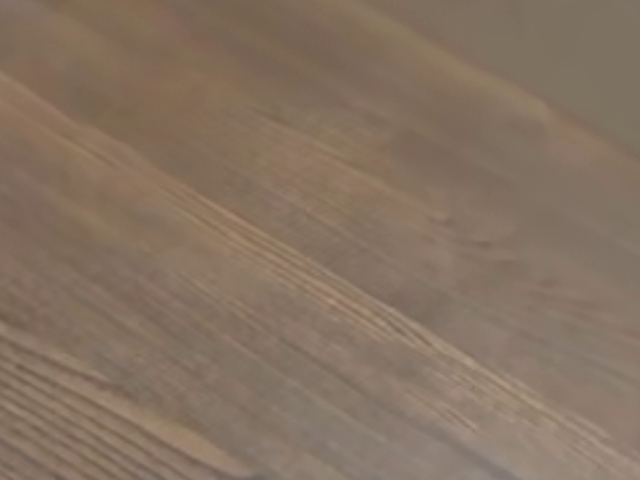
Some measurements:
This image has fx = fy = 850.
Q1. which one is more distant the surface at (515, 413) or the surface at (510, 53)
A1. The surface at (510, 53).

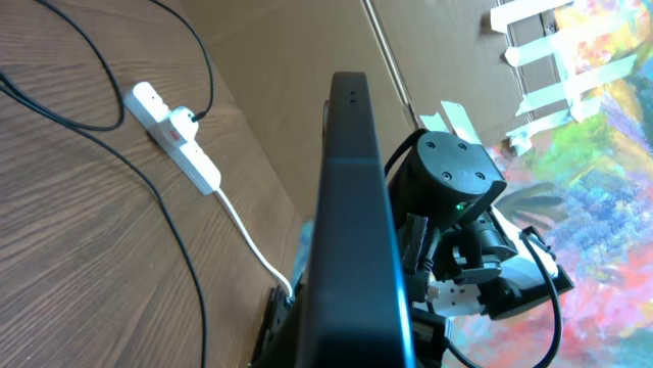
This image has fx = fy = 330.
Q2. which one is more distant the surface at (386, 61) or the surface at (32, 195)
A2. The surface at (386, 61).

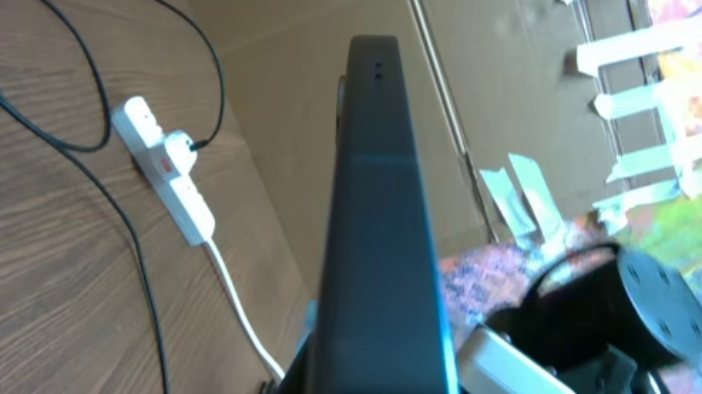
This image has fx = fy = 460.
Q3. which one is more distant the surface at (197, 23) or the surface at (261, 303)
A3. The surface at (197, 23).

